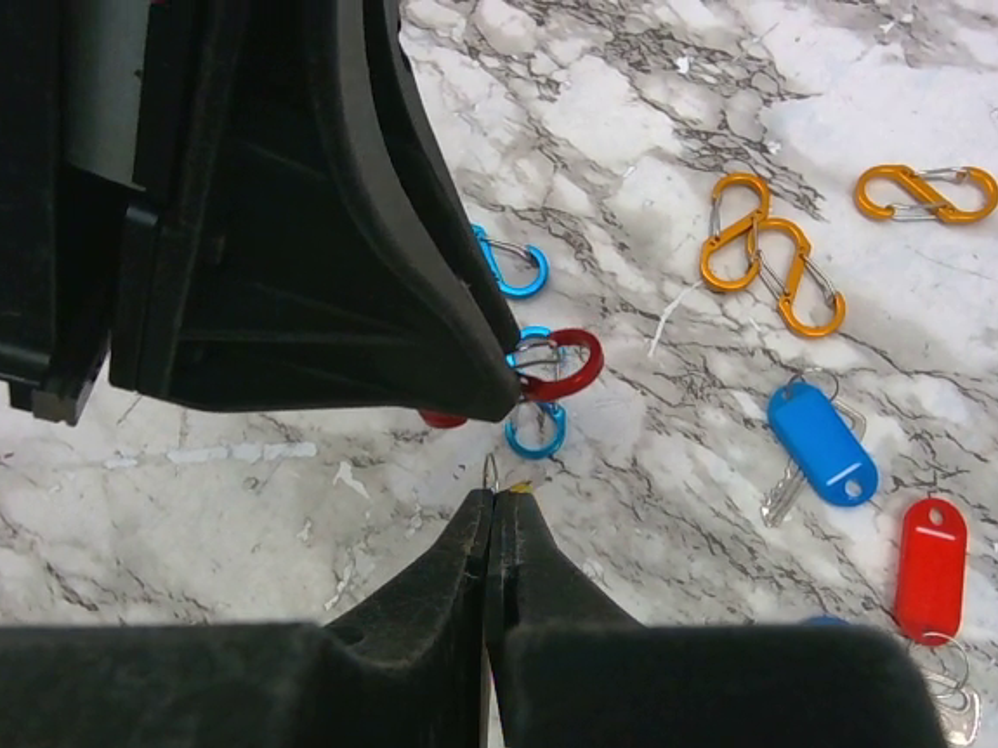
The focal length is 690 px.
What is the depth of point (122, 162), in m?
0.090
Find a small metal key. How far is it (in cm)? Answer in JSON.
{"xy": [787, 493], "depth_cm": 23.9}
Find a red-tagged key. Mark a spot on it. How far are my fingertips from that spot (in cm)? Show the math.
Where the fingertips would meet: at (497, 503), depth: about 14.9 cm
Red-tagged key: at (932, 545), depth: about 22.6 cm
Ahead = object depth - fingertip depth = 22.6 - 14.9 = 7.7 cm
Right of the fingertips: about 14.2 cm
Down from the fingertips: about 2.4 cm
Distance = sqrt(ahead^2 + right^2 + down^2) = sqrt(7.7^2 + 14.2^2 + 2.4^2) = 16.3 cm
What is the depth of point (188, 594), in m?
0.258
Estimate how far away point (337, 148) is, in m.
0.091
